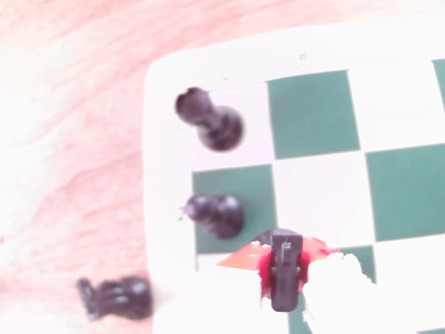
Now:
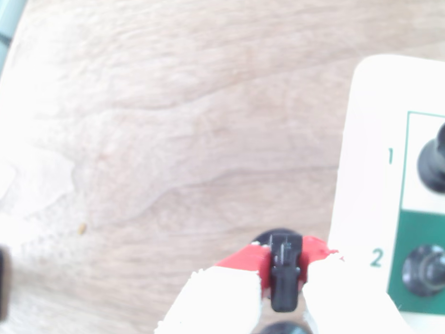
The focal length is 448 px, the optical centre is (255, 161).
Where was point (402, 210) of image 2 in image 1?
[194, 172]
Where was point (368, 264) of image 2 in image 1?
[176, 219]
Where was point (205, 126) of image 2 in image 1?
[60, 146]
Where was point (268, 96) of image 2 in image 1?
[95, 112]
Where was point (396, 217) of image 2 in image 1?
[190, 178]
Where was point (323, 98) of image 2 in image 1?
[129, 103]
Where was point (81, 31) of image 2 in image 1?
out of view
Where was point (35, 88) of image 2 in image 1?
out of view
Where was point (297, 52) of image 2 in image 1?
[110, 74]
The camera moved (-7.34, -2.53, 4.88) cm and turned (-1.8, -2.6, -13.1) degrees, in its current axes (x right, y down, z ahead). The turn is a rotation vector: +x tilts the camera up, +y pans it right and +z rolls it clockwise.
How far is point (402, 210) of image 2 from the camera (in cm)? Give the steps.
Match in image 1: (194, 172)
Lens distortion: too large to triangulate
Estimated depth ≈ 15.6 cm
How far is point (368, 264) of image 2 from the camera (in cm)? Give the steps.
Match in image 1: (176, 219)
Lens distortion: too large to triangulate
Estimated depth ≈ 15.4 cm
